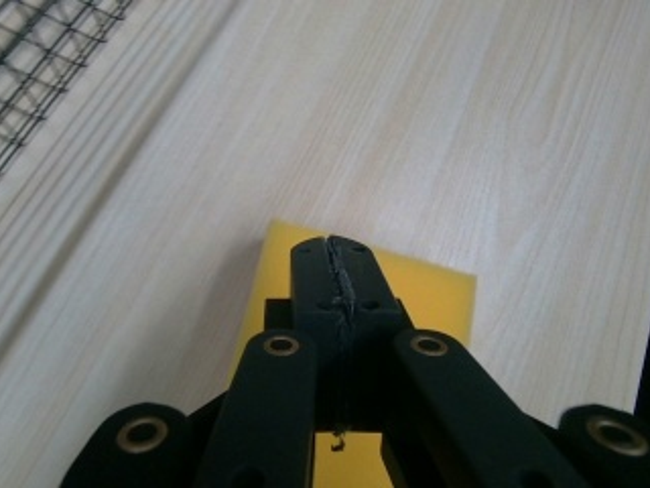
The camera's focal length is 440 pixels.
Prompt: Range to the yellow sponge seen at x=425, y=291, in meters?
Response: 0.142 m, roughly.

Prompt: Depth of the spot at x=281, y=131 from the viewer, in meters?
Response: Roughly 0.179 m.

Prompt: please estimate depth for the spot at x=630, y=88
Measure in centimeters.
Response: Looks like 22.8 cm.

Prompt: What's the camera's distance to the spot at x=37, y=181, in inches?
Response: Roughly 6.0 in.

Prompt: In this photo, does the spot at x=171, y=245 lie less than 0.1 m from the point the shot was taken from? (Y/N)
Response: N

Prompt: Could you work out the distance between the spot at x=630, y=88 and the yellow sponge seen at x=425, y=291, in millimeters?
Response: They're about 172 mm apart.

